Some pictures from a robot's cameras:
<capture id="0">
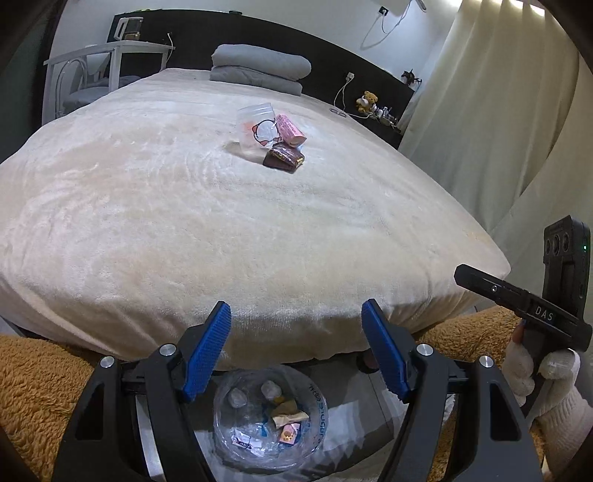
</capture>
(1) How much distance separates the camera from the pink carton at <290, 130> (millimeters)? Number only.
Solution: 347
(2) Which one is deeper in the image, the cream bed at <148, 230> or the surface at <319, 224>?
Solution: surface at <319, 224>
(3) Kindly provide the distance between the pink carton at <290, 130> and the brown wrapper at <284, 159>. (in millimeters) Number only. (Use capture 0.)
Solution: 60
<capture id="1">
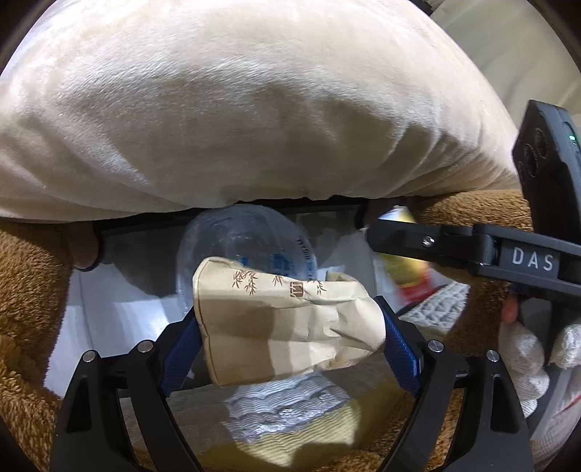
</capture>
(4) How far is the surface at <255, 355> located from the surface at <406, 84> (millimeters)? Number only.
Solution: 175
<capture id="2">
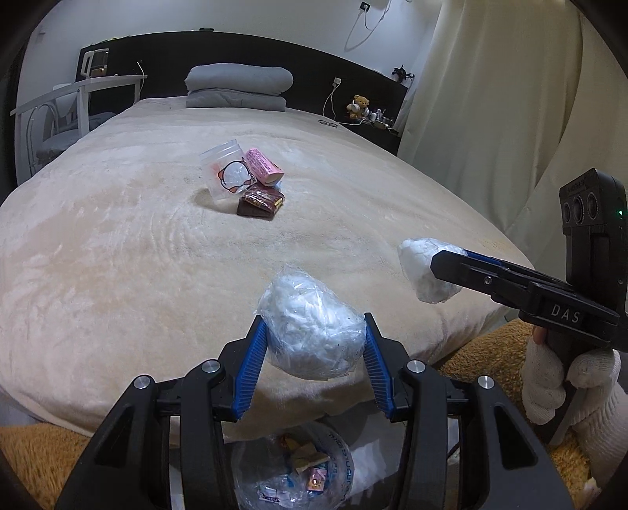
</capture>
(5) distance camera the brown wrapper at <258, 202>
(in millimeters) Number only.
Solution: 310
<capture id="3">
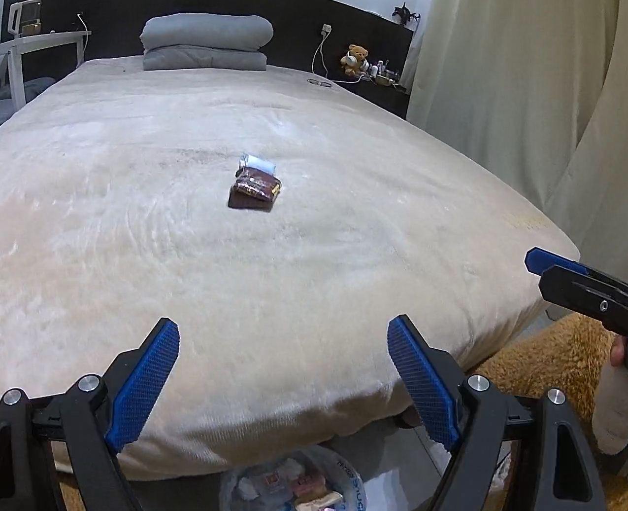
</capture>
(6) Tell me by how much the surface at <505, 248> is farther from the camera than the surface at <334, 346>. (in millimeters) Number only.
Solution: 227
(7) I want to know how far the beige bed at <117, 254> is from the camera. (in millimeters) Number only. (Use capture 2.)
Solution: 207
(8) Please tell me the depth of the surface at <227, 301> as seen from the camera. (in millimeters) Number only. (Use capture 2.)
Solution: 223
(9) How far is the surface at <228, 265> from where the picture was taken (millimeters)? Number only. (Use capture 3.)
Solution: 287
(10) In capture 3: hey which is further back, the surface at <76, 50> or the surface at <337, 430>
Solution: surface at <76, 50>
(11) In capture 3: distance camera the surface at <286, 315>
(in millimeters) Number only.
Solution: 265
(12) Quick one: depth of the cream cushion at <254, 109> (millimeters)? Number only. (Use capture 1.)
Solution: 91
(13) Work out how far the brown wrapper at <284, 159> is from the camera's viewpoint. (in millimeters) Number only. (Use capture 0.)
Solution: 336
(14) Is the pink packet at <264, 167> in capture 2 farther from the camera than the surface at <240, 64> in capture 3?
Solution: no
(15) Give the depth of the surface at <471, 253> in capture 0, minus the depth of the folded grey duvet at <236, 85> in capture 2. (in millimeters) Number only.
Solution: -680
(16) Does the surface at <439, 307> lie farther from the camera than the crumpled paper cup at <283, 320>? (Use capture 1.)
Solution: yes
